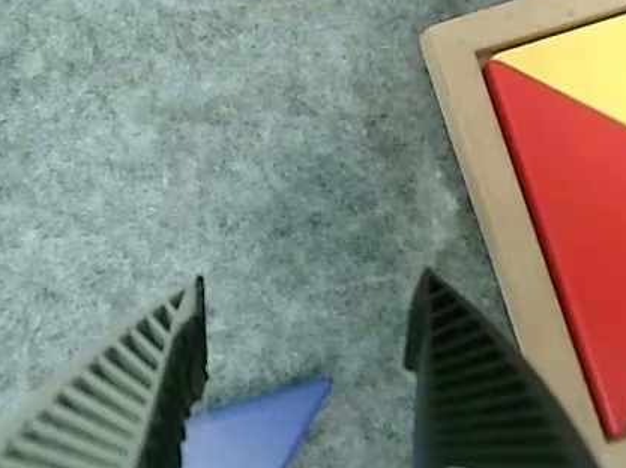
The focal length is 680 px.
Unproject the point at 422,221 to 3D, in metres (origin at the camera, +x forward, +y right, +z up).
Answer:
(0.180, 0.029, 0.003)

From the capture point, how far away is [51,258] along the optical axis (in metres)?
0.180

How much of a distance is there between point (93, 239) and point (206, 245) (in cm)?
3.0

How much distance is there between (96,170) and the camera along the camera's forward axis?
181mm

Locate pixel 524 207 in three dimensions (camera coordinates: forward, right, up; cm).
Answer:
(17.3, 5.3, 0.7)

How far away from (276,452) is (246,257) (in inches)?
1.94

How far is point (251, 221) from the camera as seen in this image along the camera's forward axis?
180mm

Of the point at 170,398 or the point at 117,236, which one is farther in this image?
the point at 117,236

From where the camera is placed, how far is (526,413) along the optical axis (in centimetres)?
9.4

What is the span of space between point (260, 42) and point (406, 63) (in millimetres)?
40

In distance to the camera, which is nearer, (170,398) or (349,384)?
(170,398)

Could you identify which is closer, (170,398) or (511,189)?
(170,398)

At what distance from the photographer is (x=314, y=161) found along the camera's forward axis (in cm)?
18.1

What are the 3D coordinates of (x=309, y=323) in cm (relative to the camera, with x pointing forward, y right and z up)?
(17.9, -0.1, -2.3)

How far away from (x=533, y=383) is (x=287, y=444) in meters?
0.085

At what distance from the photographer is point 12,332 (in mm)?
179

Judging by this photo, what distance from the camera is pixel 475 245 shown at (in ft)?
0.591

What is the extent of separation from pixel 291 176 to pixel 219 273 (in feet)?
0.106

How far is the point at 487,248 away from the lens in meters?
0.178

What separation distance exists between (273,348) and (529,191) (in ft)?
0.252

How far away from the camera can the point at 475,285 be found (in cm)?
18.0
